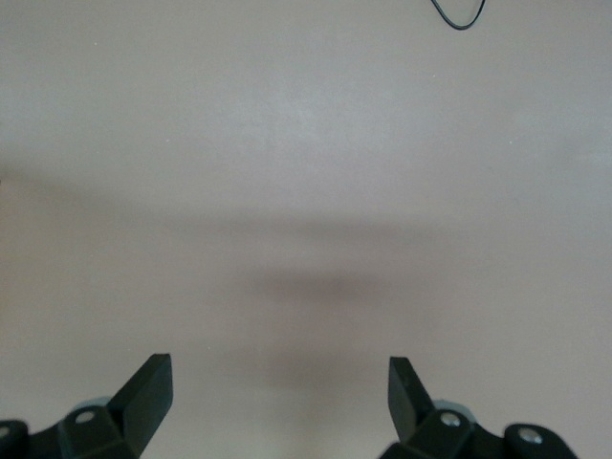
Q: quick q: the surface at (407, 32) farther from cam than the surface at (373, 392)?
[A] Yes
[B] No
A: [B]
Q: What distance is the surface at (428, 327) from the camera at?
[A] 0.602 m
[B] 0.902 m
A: [A]
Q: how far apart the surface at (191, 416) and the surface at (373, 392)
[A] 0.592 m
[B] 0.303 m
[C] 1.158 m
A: [B]
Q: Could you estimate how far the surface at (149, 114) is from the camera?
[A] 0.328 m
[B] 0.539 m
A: [B]
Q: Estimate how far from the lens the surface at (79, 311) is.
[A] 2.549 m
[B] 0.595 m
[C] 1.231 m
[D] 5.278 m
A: [B]
